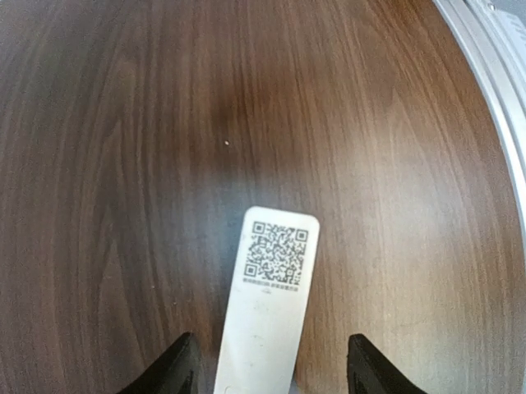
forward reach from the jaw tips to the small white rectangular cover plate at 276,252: 4 centimeters
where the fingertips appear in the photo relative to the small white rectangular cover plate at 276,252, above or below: below
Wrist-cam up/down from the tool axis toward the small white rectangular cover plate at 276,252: up
